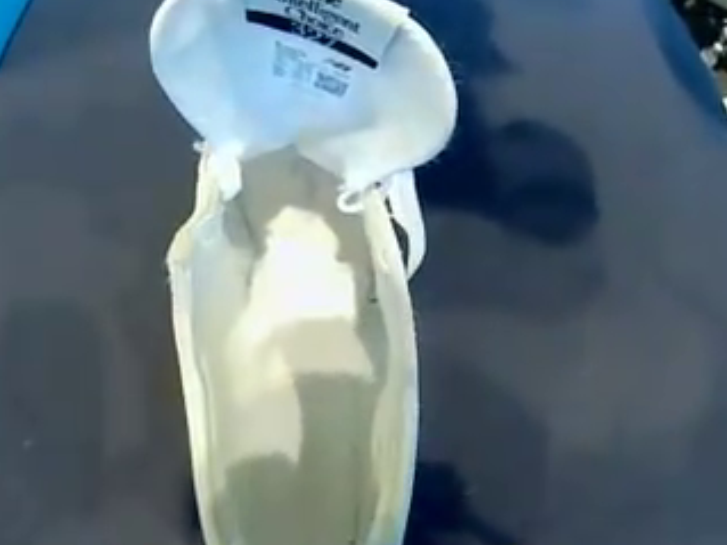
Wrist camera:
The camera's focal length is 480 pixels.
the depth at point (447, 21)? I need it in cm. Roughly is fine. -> Approx. 33cm
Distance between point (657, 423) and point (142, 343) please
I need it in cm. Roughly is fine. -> Approx. 30cm
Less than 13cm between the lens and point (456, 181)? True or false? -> False
